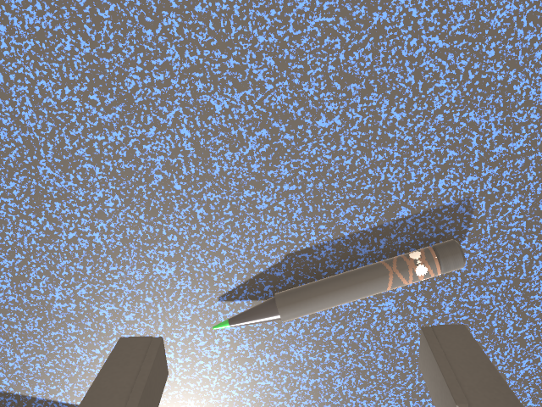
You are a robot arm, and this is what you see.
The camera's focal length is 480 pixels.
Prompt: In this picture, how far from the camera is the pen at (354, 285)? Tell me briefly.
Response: The pen at (354, 285) sits about 16.0 centimetres away.

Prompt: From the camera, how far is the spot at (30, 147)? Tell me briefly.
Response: About 15.1 centimetres.

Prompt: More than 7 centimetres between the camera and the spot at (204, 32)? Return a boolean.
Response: true

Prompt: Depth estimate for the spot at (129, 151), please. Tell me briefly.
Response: About 15.2 centimetres from the camera.

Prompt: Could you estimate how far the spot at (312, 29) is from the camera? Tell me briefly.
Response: 14.0 centimetres, roughly.

